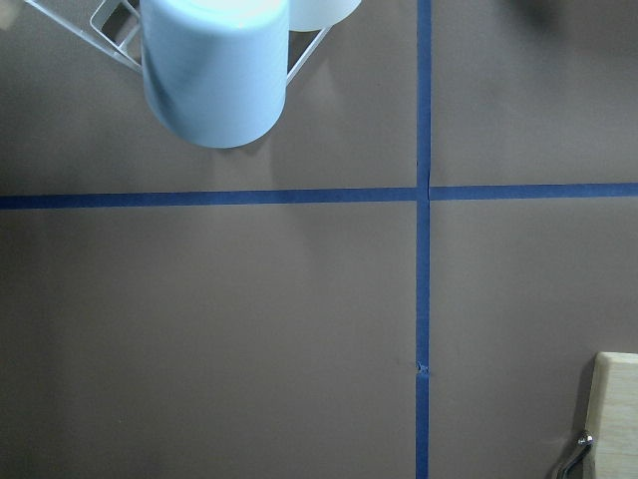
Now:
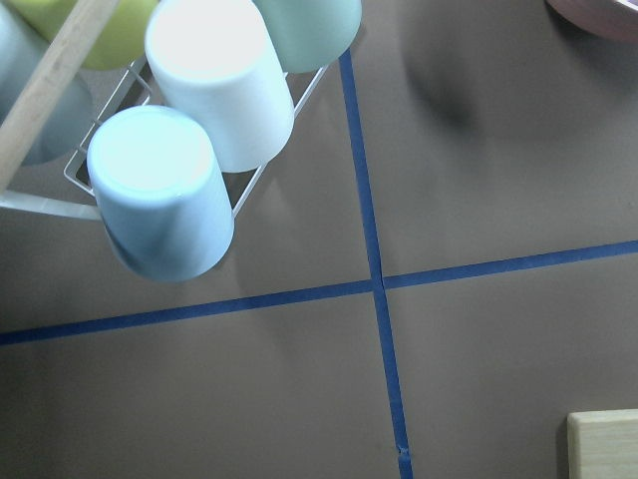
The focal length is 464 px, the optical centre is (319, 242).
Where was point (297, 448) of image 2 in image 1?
[314, 353]
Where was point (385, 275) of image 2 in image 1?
[432, 185]
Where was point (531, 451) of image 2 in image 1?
[553, 385]
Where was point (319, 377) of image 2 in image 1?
[346, 284]
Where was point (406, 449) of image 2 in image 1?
[425, 367]
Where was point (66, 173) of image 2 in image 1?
[92, 22]
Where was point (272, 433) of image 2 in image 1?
[290, 335]
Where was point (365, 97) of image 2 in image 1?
out of view
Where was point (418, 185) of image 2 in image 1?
[484, 88]
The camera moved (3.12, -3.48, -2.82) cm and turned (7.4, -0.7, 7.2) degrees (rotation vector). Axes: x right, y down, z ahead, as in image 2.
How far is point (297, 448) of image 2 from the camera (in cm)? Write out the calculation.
Match in image 1: (314, 353)
Lens distortion: small
Corrected for the turn = (314, 353) rotated by (-7.4, 0.7, -7.2) degrees = (338, 418)
Shift in x = 338 - 297 = 41 px
Pixels from centre = 338 - 319 = 19 px
Depth = (focal length · move right - pixels from centre · move ahead) / shift = (464 · 3.12 - 19 · (-2.82)) / 41 = (1447.68 - (-53.58)) / 41 = 1501.26 / 41 = 36.6 cm
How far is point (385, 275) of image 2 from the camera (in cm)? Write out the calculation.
Match in image 1: (432, 185)
Lens distortion: small
Corrected for the turn = (432, 185) rotated by (-7.4, 0.7, -7.2) degrees = (433, 231)
Shift in x = 433 - 385 = 48 px
Pixels from centre = 433 - 319 = 114 px
Depth = (focal length · move right - pixels from centre · move ahead) / shift = (464 · 3.12 - 114 · (-2.82)) / 48 = (1447.68 - (-321.48)) / 48 = 1769.16 / 48 = 36.9 cm
